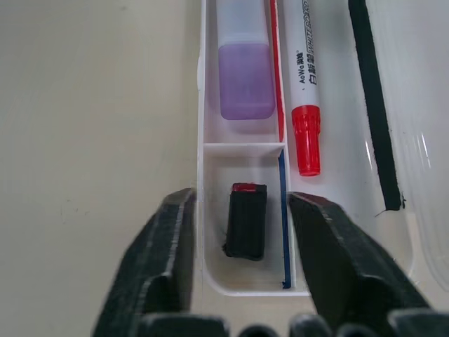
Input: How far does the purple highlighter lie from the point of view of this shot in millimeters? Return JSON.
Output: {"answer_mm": 130}
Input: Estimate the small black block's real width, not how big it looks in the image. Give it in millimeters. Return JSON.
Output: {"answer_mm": 15}
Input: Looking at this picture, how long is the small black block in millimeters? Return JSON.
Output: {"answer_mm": 31}
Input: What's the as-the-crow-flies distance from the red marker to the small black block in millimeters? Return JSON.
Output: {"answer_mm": 58}
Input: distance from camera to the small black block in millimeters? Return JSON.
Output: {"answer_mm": 115}
